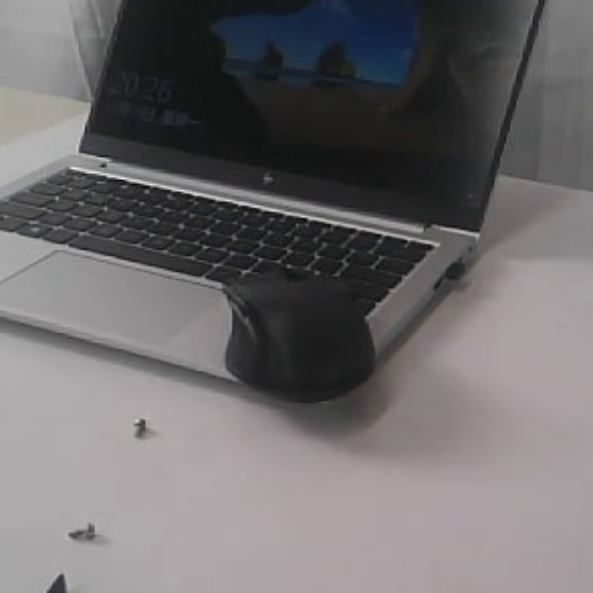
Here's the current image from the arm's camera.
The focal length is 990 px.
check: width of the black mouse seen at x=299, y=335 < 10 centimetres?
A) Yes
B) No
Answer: A
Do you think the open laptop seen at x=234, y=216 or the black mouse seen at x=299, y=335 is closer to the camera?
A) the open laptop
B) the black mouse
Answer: B
